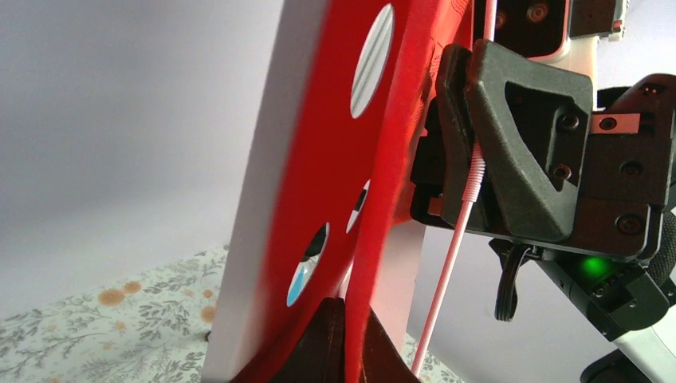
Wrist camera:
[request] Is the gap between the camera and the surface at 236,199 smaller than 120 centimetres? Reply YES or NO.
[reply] YES
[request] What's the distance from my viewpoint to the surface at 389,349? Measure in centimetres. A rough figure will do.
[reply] 6
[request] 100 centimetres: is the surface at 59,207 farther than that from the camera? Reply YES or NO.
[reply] NO
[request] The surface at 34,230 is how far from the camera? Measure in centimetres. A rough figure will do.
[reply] 49
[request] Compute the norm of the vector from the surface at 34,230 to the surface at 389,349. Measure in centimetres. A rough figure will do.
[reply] 62
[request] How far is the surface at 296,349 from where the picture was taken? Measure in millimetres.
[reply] 64
